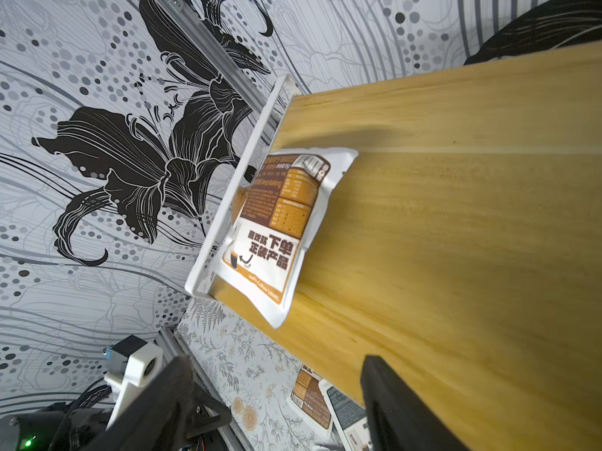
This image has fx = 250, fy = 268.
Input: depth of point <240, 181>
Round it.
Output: Approximately 22 centimeters.
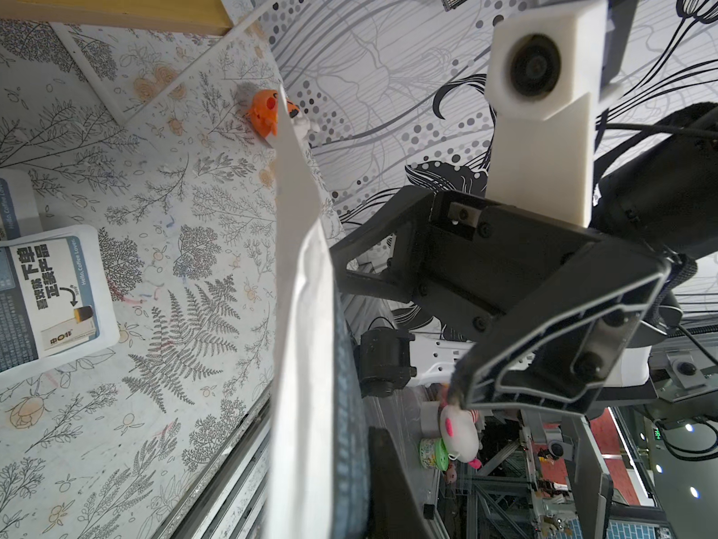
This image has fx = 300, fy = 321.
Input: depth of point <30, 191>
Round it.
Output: Approximately 23 centimeters.
